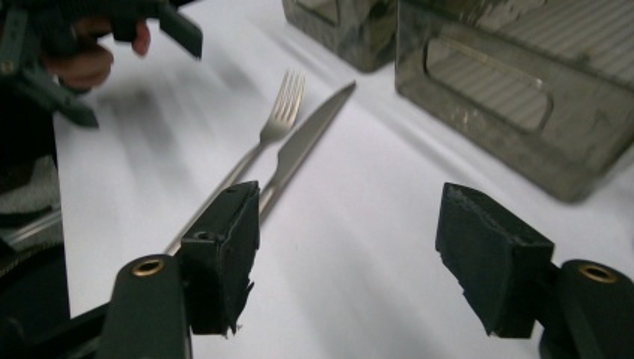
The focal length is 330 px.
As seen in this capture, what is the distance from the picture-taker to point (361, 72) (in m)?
0.288

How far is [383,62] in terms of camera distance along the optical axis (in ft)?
0.926

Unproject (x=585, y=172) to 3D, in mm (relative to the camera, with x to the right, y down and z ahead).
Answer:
(135, -3, 161)

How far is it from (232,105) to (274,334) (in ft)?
0.656

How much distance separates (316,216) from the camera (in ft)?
0.670

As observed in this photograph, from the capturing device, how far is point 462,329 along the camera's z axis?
0.152 metres

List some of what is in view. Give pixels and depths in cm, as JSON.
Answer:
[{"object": "fork", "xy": [272, 130], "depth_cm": 25.8}]

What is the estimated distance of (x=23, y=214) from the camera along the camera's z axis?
109.2cm

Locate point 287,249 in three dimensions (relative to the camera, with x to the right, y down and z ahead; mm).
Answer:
(-17, 41, 193)

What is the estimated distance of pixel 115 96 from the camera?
1.091 feet

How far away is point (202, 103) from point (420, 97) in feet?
0.631

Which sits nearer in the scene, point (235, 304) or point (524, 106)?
point (235, 304)

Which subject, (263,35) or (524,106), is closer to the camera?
(524,106)

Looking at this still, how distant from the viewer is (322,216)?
20.3cm

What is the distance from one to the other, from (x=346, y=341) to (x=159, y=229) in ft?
0.467

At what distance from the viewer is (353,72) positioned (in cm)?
29.2

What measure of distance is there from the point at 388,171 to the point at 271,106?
4.78 inches
